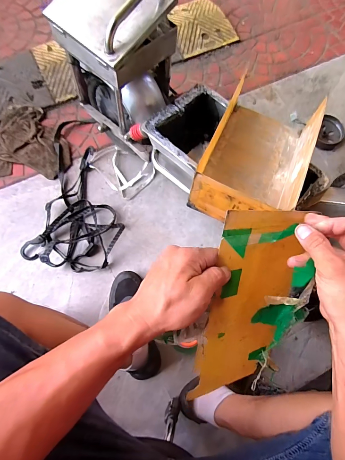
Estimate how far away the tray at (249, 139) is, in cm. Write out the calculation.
Edges: (245, 73), (203, 213)
Real size ≈ 30.0 cm
Size in the image = √((245 - 203)² + (213 - 73)²) = 146 px
Focal length ≈ 270 px
Depth = focal length · real size / size in the image = 270 · 30.0 / 146 = 55.5 cm
